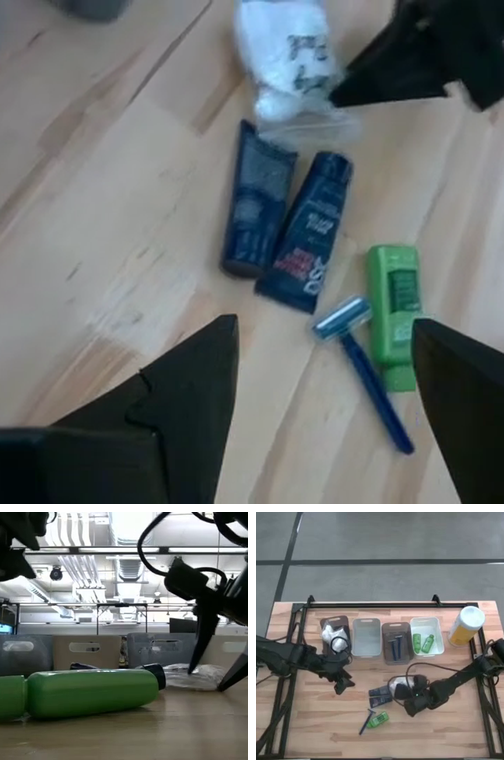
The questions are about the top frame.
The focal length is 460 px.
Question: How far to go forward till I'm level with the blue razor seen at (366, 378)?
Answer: About 160 millimetres, forward only.

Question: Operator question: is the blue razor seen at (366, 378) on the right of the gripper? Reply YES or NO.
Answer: YES.

